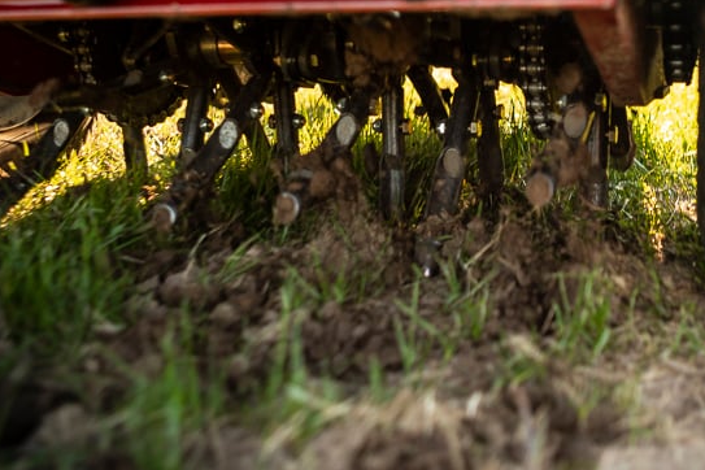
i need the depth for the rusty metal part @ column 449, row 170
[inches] The depth is 29 in.
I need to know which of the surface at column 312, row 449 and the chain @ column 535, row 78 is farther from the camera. The chain @ column 535, row 78 is more distant.
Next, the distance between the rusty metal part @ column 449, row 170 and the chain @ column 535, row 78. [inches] It's about 4 in.
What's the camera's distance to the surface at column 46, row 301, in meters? That's 0.59 m.
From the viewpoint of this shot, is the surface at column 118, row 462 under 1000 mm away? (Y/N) Y
